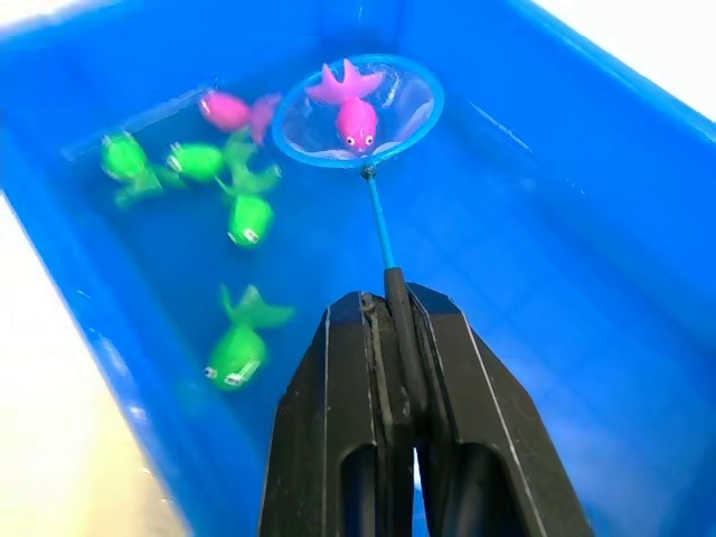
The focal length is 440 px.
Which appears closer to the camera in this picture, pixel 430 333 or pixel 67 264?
pixel 430 333

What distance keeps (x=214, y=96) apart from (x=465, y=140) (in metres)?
0.126

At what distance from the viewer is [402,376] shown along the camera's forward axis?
0.067m

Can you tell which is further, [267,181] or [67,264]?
[267,181]

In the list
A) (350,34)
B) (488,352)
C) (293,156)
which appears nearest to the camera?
(488,352)

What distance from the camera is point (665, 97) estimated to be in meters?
0.159

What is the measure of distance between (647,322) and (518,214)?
70 millimetres

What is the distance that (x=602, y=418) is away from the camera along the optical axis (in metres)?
0.162

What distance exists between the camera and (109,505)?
16.2 cm

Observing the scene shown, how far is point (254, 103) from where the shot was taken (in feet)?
0.726

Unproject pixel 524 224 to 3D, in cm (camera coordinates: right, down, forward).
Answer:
(7.6, -1.9, 20.1)

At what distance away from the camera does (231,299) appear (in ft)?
0.576

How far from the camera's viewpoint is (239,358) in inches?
6.03

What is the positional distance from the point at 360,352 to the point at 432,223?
5.57 inches

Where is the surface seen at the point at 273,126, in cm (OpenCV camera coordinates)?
(-3.5, -5.8, 18.3)

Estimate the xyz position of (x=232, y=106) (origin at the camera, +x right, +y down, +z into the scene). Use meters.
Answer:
(-0.061, -0.076, 0.209)

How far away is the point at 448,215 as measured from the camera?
0.664 feet

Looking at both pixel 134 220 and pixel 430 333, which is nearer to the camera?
pixel 430 333

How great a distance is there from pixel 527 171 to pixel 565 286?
6.1 cm

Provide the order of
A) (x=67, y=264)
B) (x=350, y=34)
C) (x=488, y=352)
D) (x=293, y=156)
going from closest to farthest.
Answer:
(x=488, y=352)
(x=67, y=264)
(x=293, y=156)
(x=350, y=34)

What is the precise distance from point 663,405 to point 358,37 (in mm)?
226

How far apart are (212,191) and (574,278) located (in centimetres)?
16.7

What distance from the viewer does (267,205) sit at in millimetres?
194
